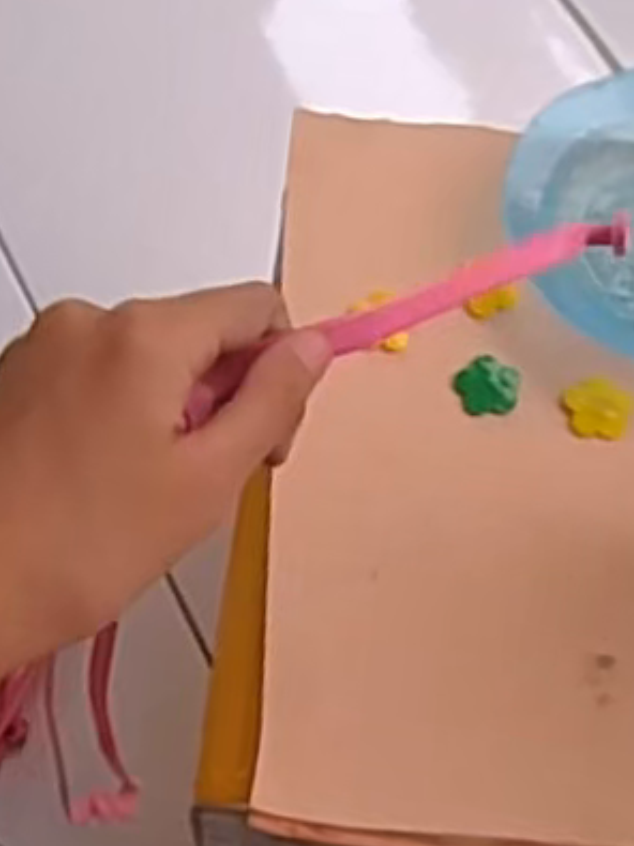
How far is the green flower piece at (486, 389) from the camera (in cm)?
51.1
